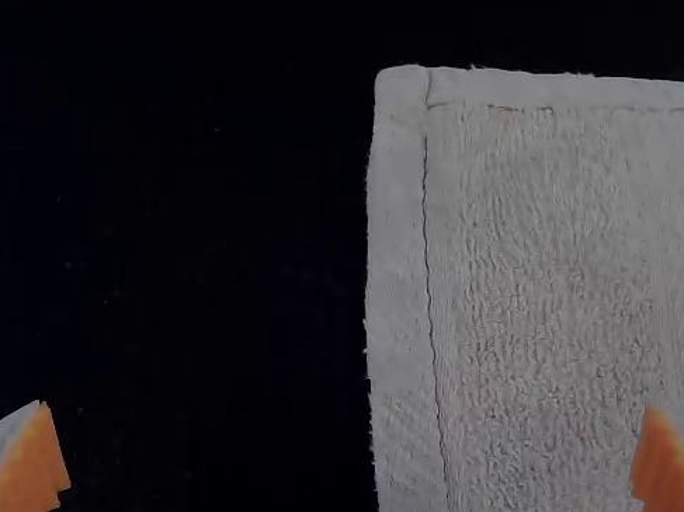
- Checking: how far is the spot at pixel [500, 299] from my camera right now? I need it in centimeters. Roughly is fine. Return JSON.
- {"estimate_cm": 17}
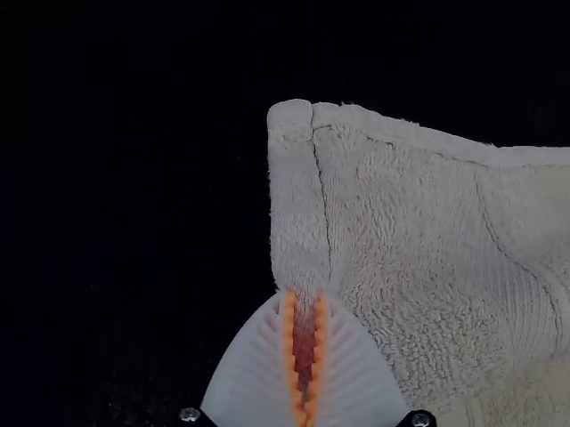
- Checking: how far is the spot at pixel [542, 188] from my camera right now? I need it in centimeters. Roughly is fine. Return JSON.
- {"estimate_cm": 18}
